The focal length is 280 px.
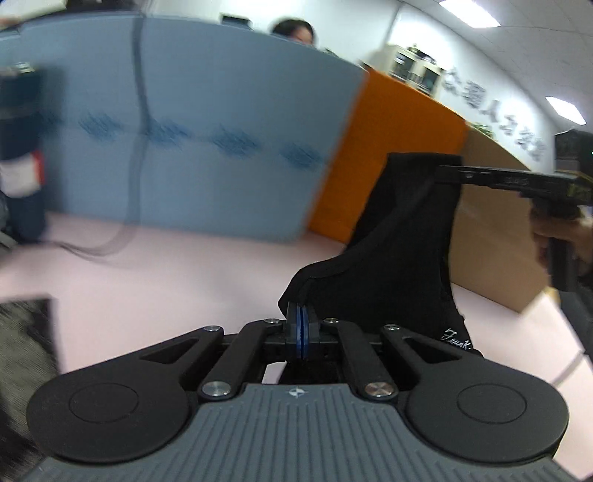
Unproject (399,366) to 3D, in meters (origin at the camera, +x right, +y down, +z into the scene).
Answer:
(0.031, 0.036, 0.074)

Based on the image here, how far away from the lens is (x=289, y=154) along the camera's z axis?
0.341m

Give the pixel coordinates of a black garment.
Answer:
(400, 260)

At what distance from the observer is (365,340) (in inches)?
3.41

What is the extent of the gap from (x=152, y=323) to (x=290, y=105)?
281 mm

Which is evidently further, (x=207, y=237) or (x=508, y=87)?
(x=508, y=87)

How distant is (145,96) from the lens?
9.78 inches

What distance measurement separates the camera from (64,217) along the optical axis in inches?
11.30

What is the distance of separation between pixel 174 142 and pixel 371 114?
0.904 feet

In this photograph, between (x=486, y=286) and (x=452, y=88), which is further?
(x=452, y=88)

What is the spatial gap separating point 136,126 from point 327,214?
320 mm

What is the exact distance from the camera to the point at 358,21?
108.05 inches

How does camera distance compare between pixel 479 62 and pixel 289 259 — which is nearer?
pixel 289 259

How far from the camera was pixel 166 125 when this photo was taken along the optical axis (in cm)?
27.7

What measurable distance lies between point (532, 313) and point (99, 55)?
3.176ft

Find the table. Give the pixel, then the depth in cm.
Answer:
[167,267], 29.6 cm

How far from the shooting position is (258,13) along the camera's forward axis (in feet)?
8.881

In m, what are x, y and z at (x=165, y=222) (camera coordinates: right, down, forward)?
(-0.180, -0.032, 0.350)

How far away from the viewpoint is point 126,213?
32.5cm
